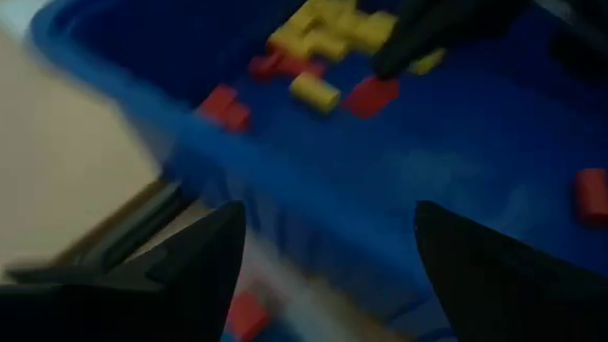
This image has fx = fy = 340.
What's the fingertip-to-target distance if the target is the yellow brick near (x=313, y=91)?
36.3 cm
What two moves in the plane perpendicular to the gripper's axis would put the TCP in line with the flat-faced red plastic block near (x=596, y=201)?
31.1 cm right, then 11.6 cm down
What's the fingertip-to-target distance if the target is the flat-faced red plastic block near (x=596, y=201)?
40.5 cm
